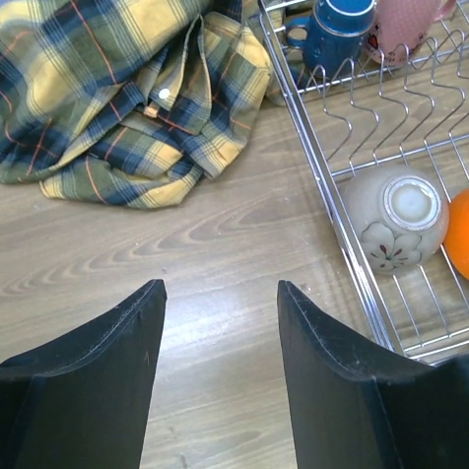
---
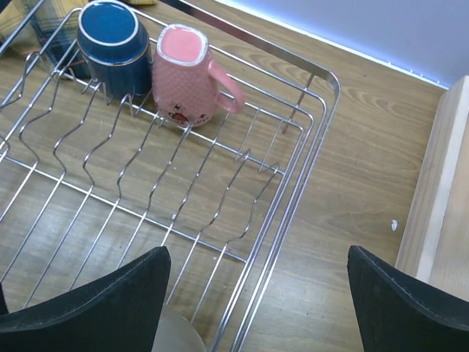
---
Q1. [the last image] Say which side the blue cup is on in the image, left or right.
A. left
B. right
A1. A

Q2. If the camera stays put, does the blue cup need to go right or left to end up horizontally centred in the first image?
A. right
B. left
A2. B

